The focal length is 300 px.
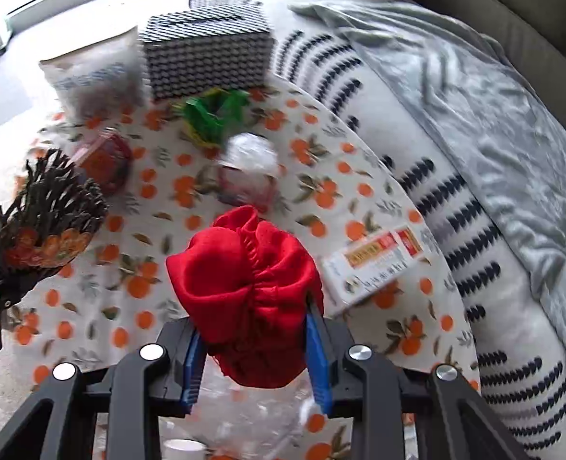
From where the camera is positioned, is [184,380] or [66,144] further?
[66,144]

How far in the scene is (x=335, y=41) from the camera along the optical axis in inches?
19.76

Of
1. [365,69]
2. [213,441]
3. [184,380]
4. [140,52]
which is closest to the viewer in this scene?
[184,380]

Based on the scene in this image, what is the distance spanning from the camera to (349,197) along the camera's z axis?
0.37 meters

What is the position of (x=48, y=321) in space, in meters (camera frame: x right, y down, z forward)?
(-0.255, 0.104, 0.239)

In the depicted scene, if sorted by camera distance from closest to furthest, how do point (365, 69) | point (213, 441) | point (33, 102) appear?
point (213, 441) < point (365, 69) < point (33, 102)

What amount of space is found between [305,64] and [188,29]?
10.52 inches

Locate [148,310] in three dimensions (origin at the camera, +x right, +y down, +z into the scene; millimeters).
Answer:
(-134, 83, 270)

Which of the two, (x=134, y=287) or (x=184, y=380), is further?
(x=134, y=287)

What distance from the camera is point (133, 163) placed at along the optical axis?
1.116 ft

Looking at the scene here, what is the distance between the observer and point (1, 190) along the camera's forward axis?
0.29 meters

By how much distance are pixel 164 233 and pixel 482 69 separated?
813 millimetres

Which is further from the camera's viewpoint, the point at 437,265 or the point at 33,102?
the point at 33,102

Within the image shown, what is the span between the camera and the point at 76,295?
25.9 centimetres

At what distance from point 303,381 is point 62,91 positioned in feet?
1.56

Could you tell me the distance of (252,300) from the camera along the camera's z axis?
0.11 m

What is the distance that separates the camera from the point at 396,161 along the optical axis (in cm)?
43.8

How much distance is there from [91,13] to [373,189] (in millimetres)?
2271

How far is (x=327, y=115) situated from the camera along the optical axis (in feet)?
1.41

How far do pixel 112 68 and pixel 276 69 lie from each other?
0.40 meters

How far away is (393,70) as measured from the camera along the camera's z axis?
0.45 meters

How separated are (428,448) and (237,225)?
11.7 centimetres

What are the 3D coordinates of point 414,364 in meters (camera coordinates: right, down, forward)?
(0.151, 0.151, 0.287)
